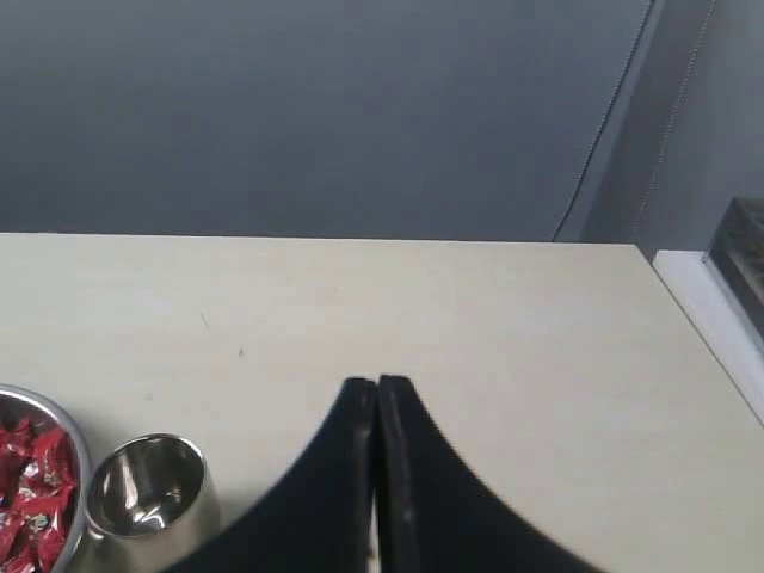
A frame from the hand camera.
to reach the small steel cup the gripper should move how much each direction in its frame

0.142 meters left; 0.203 meters down; 0.200 meters forward

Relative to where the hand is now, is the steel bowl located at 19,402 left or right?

left

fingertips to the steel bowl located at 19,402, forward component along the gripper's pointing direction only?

0.269 meters

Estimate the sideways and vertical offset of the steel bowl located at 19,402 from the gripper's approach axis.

0.258 meters left; 0.175 meters down

